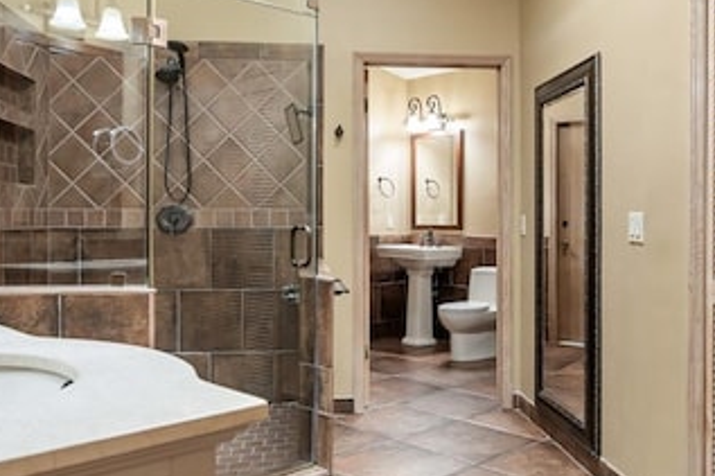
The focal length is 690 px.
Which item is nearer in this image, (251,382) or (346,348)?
(251,382)

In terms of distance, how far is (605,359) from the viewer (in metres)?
2.77

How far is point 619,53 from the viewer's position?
2624mm

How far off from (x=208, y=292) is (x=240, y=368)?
1.24 feet

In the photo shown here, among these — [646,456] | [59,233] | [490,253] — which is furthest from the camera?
[490,253]

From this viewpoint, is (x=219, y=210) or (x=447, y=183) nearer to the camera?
(x=219, y=210)

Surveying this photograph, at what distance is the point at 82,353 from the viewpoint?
1153mm

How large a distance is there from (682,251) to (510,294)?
5.29 ft

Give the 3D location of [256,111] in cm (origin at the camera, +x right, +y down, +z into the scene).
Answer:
(-48, -61, 330)

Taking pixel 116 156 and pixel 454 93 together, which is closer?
pixel 116 156

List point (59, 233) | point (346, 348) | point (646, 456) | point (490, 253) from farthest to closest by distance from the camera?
point (490, 253)
point (346, 348)
point (59, 233)
point (646, 456)

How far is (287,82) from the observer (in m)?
3.25

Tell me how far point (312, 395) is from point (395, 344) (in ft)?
9.59

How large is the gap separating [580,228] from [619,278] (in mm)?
509

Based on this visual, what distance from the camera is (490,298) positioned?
5.14 meters

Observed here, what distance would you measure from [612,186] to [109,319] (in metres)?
1.93

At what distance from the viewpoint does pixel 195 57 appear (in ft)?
10.4

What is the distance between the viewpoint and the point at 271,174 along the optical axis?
3.25 metres

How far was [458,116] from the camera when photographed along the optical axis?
5.70 metres

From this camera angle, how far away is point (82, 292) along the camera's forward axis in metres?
2.31

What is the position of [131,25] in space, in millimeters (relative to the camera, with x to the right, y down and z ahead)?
(-971, -918, 2986)

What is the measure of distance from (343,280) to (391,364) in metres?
1.35

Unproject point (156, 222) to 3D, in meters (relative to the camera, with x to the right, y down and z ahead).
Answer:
(-0.85, -0.07, 2.96)
